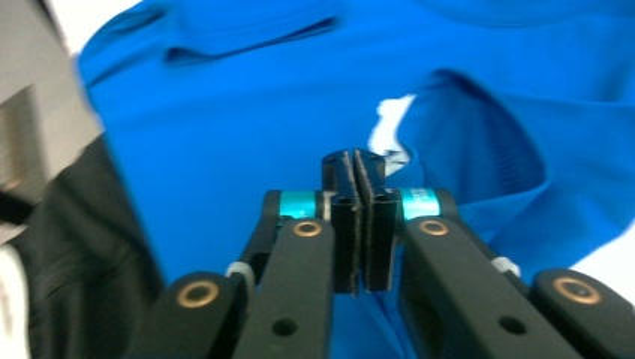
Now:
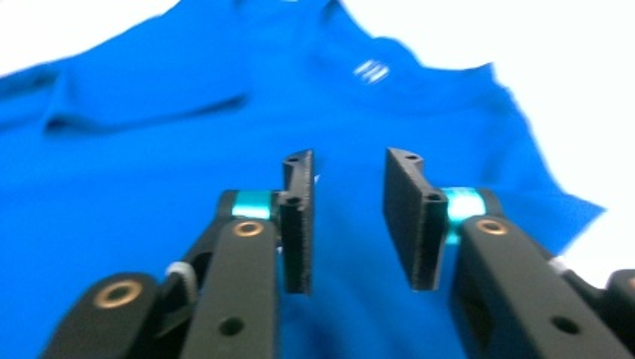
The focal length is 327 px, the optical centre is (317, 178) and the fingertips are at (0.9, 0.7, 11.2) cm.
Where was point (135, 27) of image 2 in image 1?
out of view
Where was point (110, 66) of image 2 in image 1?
out of view
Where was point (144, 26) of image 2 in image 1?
out of view
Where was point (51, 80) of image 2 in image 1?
[163, 13]
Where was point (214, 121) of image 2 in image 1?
[311, 45]
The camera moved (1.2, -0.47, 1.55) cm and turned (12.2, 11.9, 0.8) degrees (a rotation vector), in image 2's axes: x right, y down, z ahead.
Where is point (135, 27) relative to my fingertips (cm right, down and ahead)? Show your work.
In image 1: out of view, so can't triangulate
Depth: about 22.9 cm
Right of the camera: about -12.9 cm
Down from the camera: about -10.7 cm
From the fingertips = (right, down, depth) - fingertips = (-12.9, -10.7, 22.9) - (0.9, 0.7, 11.2) = (-13.8, -11.4, 11.7) cm
Would the fingertips close on that exact spot? no
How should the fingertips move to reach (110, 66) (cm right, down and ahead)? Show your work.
In image 1: out of view, so can't triangulate
Depth: about 21.3 cm
Right of the camera: about -13.6 cm
Down from the camera: about -7.4 cm
From the fingertips = (right, down, depth) - fingertips = (-13.6, -7.4, 21.3) - (0.9, 0.7, 11.2) = (-14.5, -8.1, 10.1) cm
Would the fingertips close on that exact spot? no
